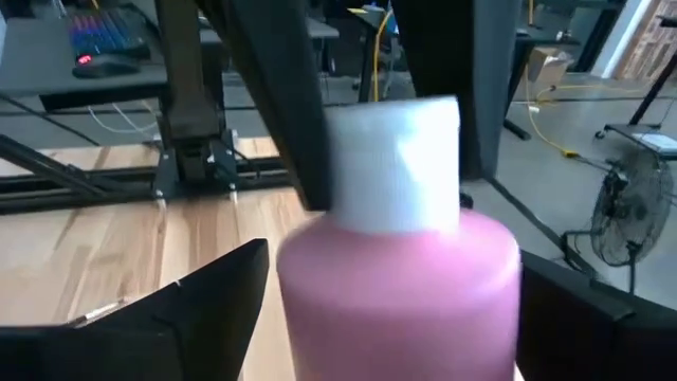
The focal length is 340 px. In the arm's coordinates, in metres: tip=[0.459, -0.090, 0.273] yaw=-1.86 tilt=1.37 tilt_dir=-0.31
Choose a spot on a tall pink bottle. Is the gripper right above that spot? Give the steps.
Tall pink bottle: pixel (397, 286)
Where the gripper would land: (378, 247)
Error right in the picture: about -0.004 m
Error up in the picture: about -0.043 m
Picture right, in the arm's axes = (cos(yaw), sin(yaw)) = (cos(-1.86), sin(-1.86)) = (-0.285, -0.958)
Picture up, in the arm's axes = (-sin(yaw), cos(yaw)) = (0.958, -0.285)
Move = error right * picture right + error up * picture up = -0.004 * (-0.285, -0.958) + (-0.043) * (0.958, -0.285) = (-0.040, 0.016) m
New position = tip + move = (0.459, -0.090) + (-0.040, 0.016) = (0.419, -0.074) m
Length of the move = sqrt((-0.040)^2 + 0.016^2) = 0.043 m
Lined up (within 0.02 m)? 0.043 >= 0.02, so no
